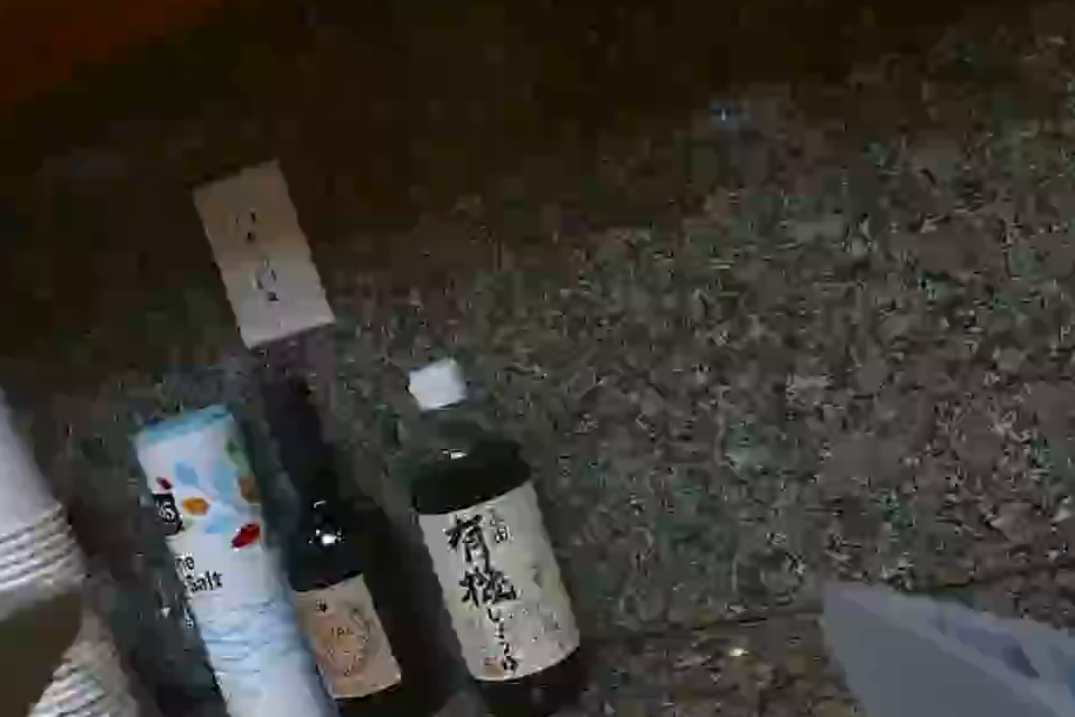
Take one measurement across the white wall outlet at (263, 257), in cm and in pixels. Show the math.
Real span ≈ 11.0 cm
Edge pixels: (234, 174), (290, 335)
Span in the image = √((290 − 234)² + (335 − 174)²) = 170 px
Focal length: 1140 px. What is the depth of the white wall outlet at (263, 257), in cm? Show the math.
Depth = focal length × real span / span in the image = 1140 × 11.0 / 170 = 73.8 cm
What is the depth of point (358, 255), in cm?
71.3
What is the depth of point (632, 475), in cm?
67.5
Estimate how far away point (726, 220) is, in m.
0.630
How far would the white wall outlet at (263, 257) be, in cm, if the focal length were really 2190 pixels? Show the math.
Depth = focal length × real span / span in the image = 2190 × 11.0 / 170 = 141.7 cm
